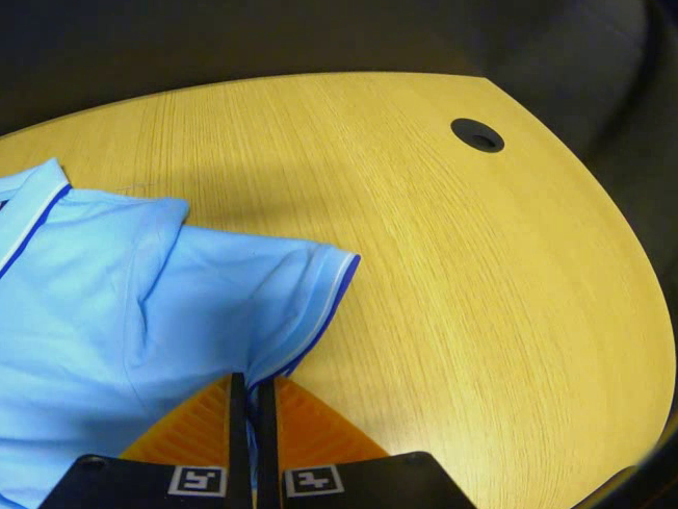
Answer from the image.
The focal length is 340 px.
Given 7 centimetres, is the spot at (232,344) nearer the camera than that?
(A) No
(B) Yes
A
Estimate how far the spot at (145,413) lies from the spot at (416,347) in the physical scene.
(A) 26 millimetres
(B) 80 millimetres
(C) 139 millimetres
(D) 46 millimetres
C
